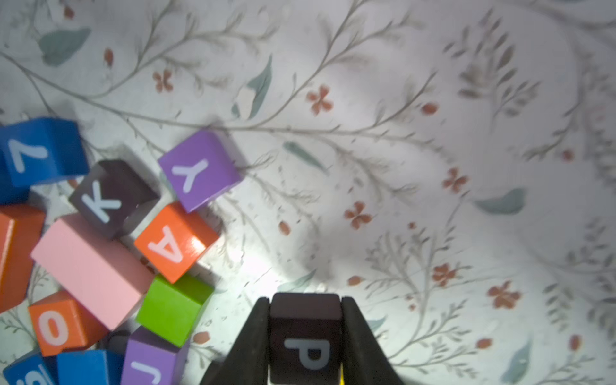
> Estimate depth: pixel 505,72.
Roughly 0.111 meters
> If I'm looking through this camera, how far away is pixel 317,185?
Roughly 0.122 meters
> What's the as-the-crow-flies distance from pixel 505,72 to pixel 317,185?
Roughly 0.111 meters
> depth from camera for pixel 360,60
Roughly 0.114 meters
> Can you tell how far pixel 403,157 is from the camera?
Roughly 0.118 meters
